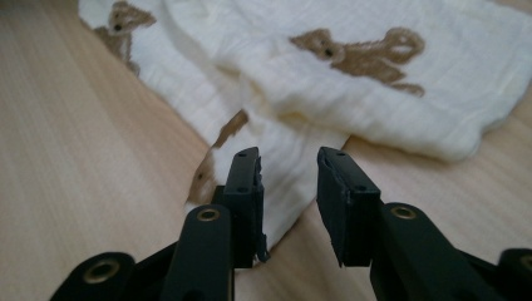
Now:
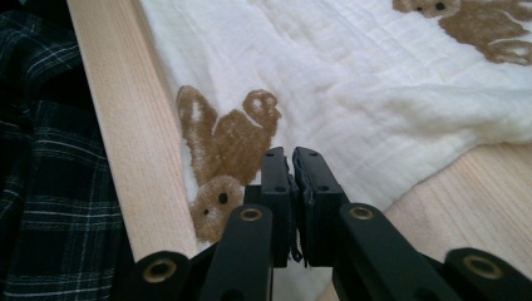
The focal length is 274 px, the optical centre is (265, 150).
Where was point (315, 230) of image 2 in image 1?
on the gripper
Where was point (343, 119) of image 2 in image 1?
hidden
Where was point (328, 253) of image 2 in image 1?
on the gripper
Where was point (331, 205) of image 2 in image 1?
on the gripper
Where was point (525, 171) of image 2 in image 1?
hidden
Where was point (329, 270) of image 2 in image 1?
on the gripper
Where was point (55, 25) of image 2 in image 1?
out of view
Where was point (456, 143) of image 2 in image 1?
hidden
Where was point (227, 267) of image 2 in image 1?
on the gripper
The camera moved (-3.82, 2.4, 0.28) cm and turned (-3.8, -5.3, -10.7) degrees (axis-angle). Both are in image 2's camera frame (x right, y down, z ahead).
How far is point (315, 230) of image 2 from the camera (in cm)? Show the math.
Same point in image 1: it moves with the camera, so can't triangulate
Estimated depth ≈ 7.4 cm
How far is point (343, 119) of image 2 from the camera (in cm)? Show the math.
Same point in image 1: hidden, so can't triangulate
Estimated depth ≈ 13.4 cm
